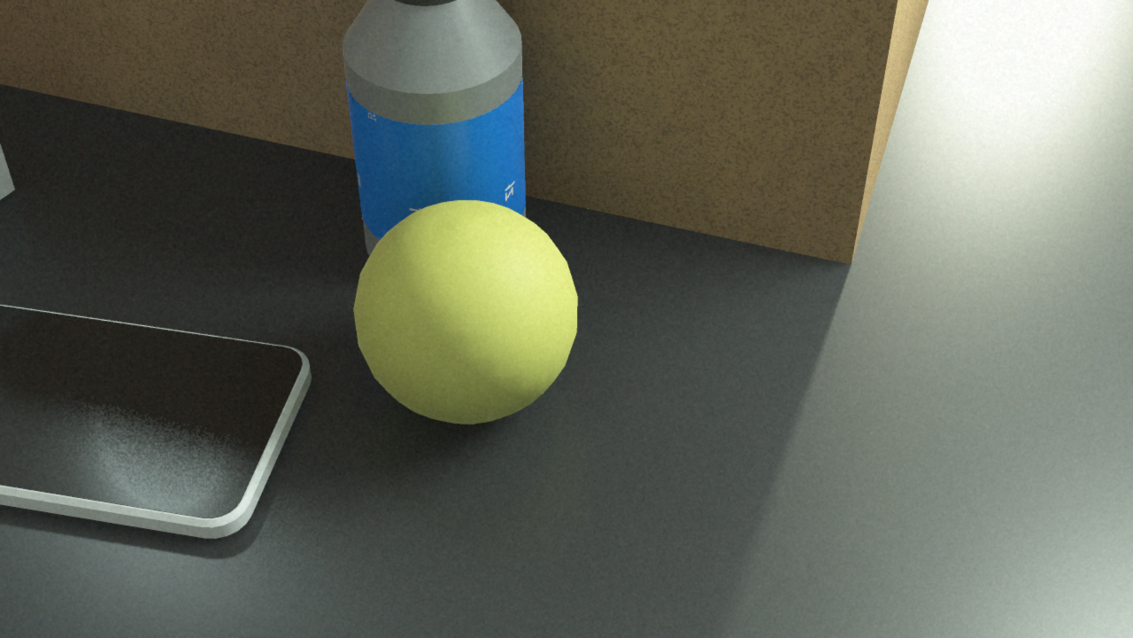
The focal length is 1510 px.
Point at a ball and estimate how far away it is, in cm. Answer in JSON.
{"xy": [466, 312], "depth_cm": 41.7}
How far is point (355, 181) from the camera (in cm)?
55.0
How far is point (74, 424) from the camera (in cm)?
45.2
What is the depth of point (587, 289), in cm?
50.8
